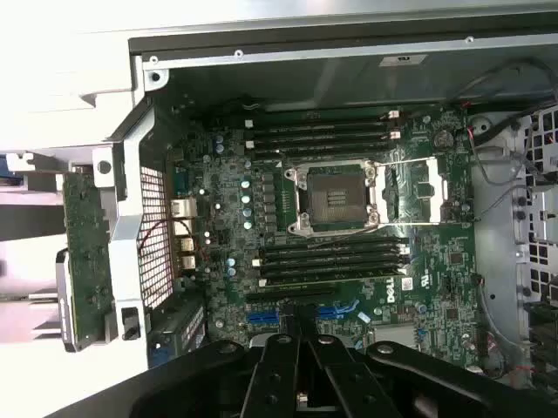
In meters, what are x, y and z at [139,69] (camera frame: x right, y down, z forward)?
(-0.081, -0.085, 0.200)

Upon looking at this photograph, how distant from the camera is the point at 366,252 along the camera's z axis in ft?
1.155

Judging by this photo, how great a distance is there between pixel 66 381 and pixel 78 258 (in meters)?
0.172

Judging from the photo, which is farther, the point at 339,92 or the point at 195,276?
the point at 195,276

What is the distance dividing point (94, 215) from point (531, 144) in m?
0.443

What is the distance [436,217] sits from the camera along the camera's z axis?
0.306 metres

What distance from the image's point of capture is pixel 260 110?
34.0cm

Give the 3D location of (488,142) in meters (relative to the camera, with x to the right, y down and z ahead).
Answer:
(0.230, -0.077, 0.371)

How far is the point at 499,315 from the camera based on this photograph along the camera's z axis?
370 millimetres

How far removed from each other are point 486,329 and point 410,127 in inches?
8.94

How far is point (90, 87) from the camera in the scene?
0.654 feet

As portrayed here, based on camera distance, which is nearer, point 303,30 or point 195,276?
point 303,30

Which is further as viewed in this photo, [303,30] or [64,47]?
[64,47]

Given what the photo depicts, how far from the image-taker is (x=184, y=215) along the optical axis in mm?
319

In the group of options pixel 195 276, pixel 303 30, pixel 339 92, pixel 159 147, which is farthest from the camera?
pixel 195 276

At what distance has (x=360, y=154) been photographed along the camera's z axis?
0.351 meters

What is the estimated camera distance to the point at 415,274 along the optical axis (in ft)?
1.167

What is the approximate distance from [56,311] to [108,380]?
0.095 metres

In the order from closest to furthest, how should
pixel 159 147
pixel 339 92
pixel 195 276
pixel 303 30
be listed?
pixel 303 30, pixel 159 147, pixel 339 92, pixel 195 276

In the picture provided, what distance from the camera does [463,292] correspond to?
1.171 feet

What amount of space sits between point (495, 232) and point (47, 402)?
52.3 cm

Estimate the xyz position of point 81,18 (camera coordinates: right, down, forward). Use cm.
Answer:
(-21.0, -20.9, 36.3)

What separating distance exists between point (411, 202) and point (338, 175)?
8.1 cm
